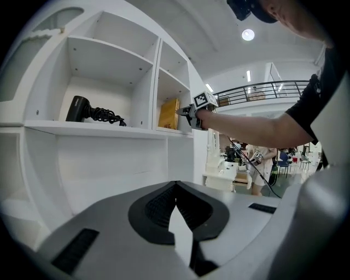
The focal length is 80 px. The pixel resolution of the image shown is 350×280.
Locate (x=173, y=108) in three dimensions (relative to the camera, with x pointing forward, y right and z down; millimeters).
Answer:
(531, -7, -215)

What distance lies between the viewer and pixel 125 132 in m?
0.249

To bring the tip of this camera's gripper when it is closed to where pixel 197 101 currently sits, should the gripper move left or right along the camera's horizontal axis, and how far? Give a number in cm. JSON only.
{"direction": "right", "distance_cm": 8.8}

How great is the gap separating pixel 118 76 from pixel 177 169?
69.4 centimetres

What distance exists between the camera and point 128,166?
1.467ft

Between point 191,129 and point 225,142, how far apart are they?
6.160m

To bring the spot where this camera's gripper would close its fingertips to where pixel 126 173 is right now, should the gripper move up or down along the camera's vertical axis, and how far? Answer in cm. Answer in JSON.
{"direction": "down", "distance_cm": 14.7}

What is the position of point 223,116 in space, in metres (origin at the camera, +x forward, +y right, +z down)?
(0.292, 0.195, -0.095)

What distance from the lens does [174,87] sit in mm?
473

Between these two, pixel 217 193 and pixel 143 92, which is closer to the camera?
pixel 217 193

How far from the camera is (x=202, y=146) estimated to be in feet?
3.857

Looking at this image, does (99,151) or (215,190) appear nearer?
(215,190)

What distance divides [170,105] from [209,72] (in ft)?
16.666

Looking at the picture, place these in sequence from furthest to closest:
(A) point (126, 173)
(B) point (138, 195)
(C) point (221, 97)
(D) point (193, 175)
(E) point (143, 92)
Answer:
(C) point (221, 97), (D) point (193, 175), (A) point (126, 173), (E) point (143, 92), (B) point (138, 195)

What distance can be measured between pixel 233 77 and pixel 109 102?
558.0cm

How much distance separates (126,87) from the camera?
419 millimetres

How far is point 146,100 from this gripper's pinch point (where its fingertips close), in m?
0.320

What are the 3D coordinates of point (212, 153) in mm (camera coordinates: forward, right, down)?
(1358, 669, 223)

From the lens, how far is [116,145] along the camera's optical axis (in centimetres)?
40.3

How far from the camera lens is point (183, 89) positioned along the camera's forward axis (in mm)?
501

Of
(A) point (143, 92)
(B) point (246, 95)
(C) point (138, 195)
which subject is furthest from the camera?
(B) point (246, 95)

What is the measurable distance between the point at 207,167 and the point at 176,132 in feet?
3.686

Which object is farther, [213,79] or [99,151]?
[213,79]

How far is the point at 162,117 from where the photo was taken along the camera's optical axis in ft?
1.940

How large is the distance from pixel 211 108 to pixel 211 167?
3.744 ft

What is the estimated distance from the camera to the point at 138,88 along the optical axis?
383 mm

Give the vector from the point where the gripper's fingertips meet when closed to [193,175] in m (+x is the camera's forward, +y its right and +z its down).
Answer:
(0.393, 0.116, 0.171)
